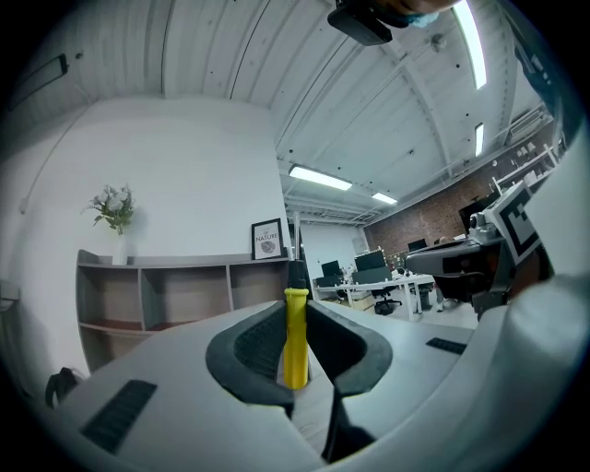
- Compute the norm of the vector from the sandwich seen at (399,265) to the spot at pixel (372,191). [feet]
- Not in this picture
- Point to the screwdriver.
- (295,336)
